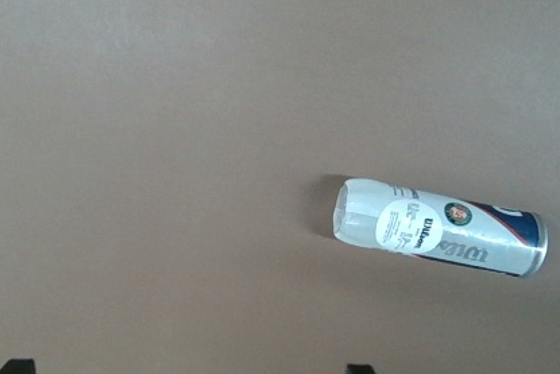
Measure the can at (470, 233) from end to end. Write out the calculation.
Actual span ≈ 22.5 cm
Endpoints: (335, 207), (547, 249)
Span in pixels = √((547 - 335)² + (249 - 207)²) = 216 px
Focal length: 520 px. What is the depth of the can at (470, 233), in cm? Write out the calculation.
Distance from the camera = focal length × actual span / span in pixels = 520 × 22.5 / 216 = 54.2 cm
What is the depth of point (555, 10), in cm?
56.6
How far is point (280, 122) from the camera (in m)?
0.61
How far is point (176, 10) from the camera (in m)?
0.59
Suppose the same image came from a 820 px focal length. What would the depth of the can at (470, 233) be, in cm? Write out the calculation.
Distance from the camera = focal length × actual span / span in pixels = 820 × 22.5 / 216 = 85.4 cm
